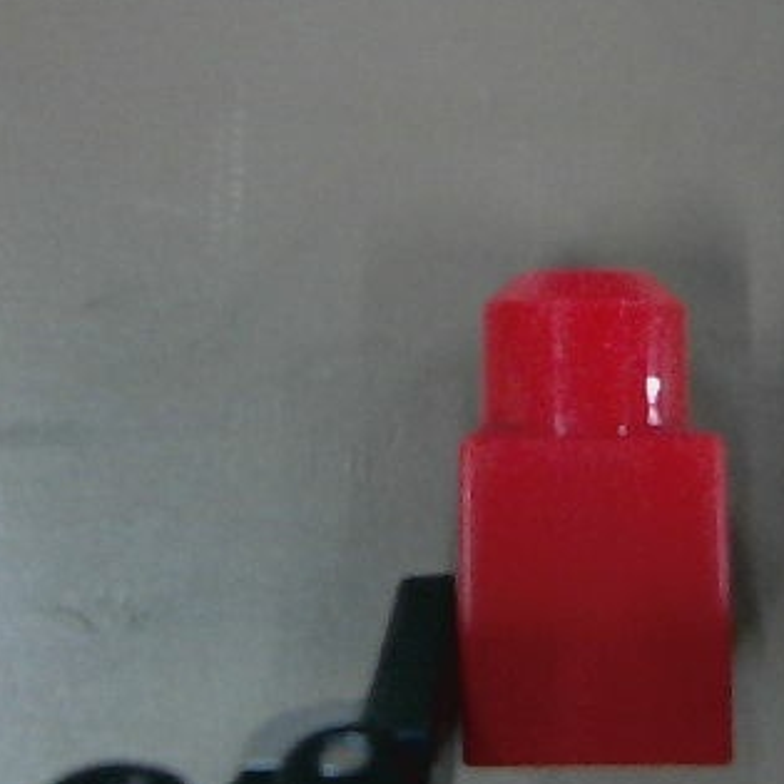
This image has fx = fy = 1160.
how big is the red block lengthwise -> 60 millimetres
